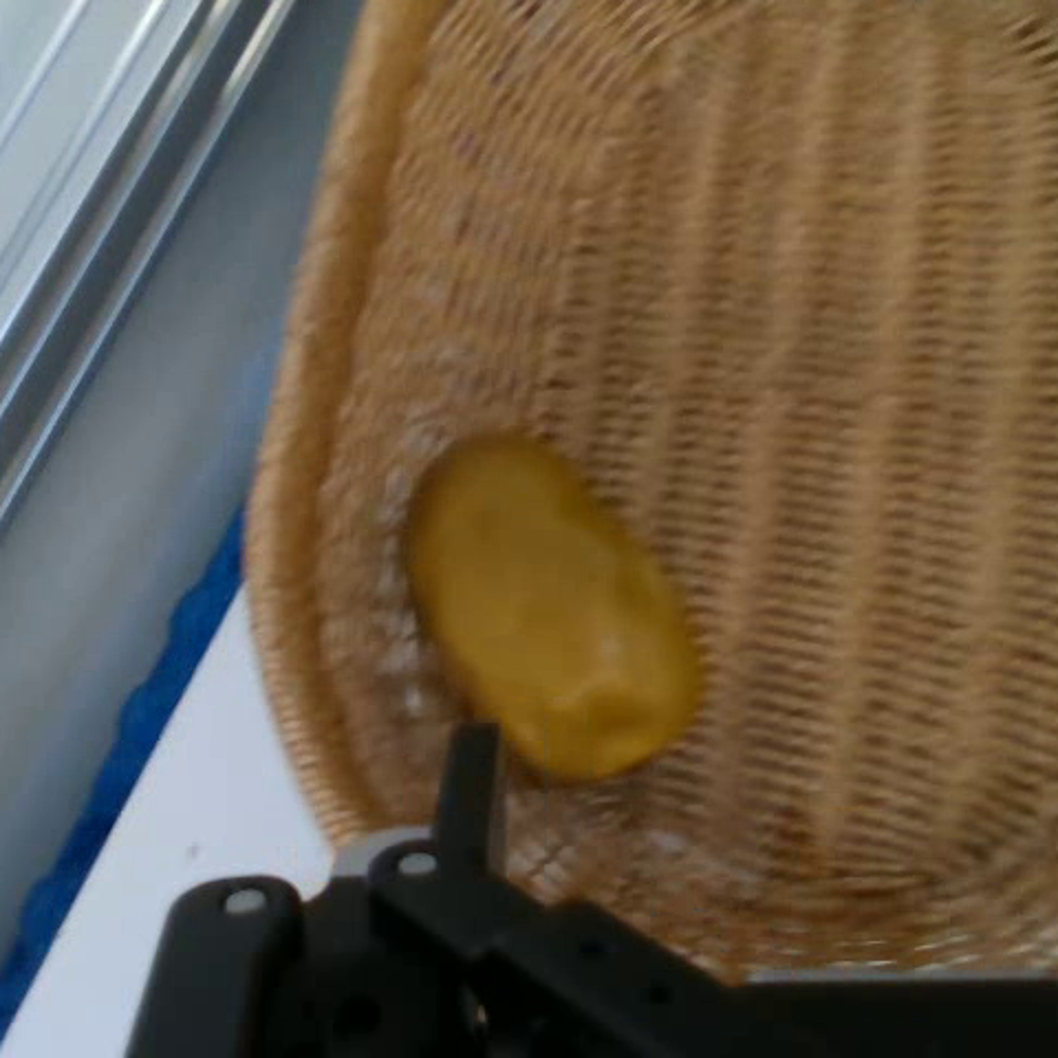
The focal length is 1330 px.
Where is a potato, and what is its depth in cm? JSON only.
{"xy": [549, 600], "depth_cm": 31.8}
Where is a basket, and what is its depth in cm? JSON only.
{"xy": [895, 395], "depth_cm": 37.0}
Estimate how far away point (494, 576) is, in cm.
32.3
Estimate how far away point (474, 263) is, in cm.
38.7
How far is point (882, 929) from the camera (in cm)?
33.0
